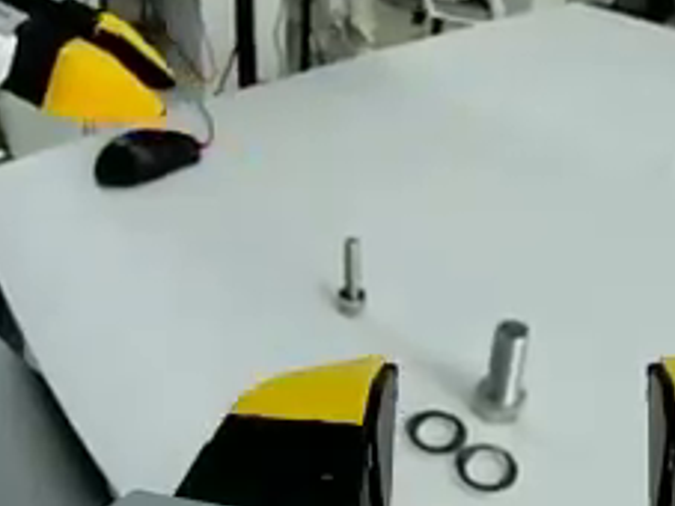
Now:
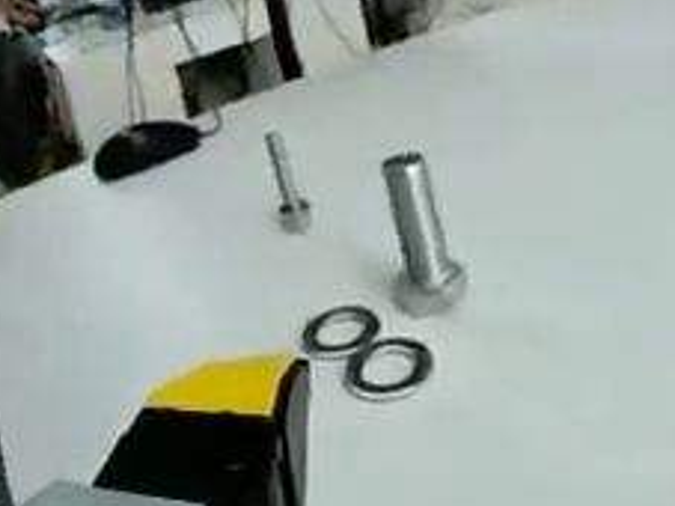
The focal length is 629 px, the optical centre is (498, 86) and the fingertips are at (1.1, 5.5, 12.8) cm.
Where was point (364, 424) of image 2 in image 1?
out of view
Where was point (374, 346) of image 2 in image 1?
[468, 450]
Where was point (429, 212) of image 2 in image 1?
[520, 363]
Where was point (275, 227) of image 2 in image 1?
[327, 304]
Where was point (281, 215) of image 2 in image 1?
[338, 298]
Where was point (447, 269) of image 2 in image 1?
[517, 393]
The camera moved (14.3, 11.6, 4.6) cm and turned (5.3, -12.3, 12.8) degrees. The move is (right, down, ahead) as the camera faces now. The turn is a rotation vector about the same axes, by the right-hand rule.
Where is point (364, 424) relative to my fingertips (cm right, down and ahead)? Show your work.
In image 1: out of view, so can't triangulate
Depth ~ 18.7 cm
Right of the camera ~ -4.5 cm
Down from the camera ~ 11.4 cm
From the fingertips = (right, down, depth) - fingertips = (-4.5, 11.4, 18.7) - (1.1, 5.5, 12.8) = (-5.6, 5.9, 5.9) cm
Between the fingers? no
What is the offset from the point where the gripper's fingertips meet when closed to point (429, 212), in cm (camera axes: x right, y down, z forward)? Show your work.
In image 1: (520, 363)
Lens distortion: noticeable, but triangulation still works here
Without the rotation = (520, 363) rotated by (-5.3, 12.3, -12.8) degrees = (736, 420)
Parallax in x = 736 - 429 = 307 px
Pixels from centre = 736 - 498 = 238 px
Depth = (focal length * move right - pixels from centre * move ahead) / parallax = (629 * 14.3 - 238 * 4.6) / 307 = (8994.7 - 1094.8) / 307 = 7899.9 / 307 = 25.7 cm
Right of the camera = (x - centre x) * depth / focal length = (429 - 498) * 25.7 / 629 = -2.8 cm
Down from the camera = (y - centre y) * depth / focal length = (212 - 86) * 25.7 / 629 = 5.1 cm
From the fingertips = (right, down, depth) - fingertips = (-2.8, 5.1, 25.7) - (1.1, 5.5, 12.8) = (-3.9, -0.4, 12.9) cm
Between the fingers? no
